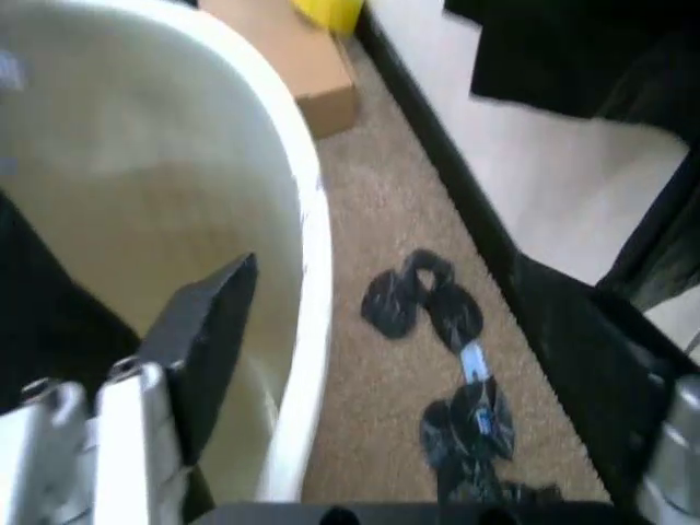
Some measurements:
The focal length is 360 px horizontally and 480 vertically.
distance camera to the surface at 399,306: 40.6 centimetres
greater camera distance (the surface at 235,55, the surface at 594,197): the surface at 594,197
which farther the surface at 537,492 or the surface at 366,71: the surface at 366,71
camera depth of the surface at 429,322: 39.8 centimetres
